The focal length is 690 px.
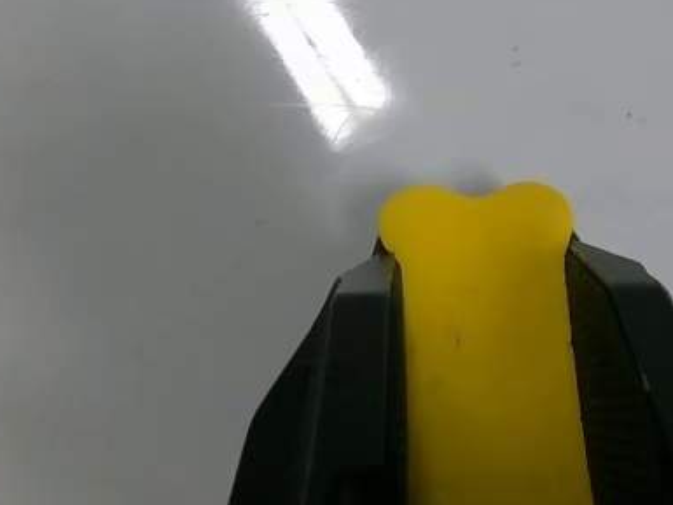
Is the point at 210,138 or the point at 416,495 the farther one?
the point at 210,138

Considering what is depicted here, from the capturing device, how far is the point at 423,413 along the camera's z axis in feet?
0.27

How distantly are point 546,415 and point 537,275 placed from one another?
1.8 centimetres

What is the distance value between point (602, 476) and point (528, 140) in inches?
2.46

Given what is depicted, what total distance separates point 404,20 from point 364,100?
16 mm

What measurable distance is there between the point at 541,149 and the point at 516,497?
6.3 cm

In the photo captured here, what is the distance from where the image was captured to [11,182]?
113 mm

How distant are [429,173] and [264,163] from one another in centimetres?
2.8

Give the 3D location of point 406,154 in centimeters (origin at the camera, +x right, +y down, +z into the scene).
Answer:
(1.2, -1.7, 11.7)

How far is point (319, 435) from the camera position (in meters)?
0.07

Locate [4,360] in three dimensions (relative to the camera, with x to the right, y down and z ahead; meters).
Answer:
(-0.048, 0.016, 0.108)

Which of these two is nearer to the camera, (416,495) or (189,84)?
(416,495)

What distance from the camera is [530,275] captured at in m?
0.09

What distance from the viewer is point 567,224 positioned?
0.311 feet

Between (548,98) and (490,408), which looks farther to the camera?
(548,98)

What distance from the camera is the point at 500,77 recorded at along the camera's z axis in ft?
0.39

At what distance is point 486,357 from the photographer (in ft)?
0.28

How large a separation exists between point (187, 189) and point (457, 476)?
0.207 feet

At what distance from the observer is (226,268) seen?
0.372 feet

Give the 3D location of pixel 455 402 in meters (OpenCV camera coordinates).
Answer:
(0.014, 0.018, 0.082)

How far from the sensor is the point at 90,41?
11.6cm
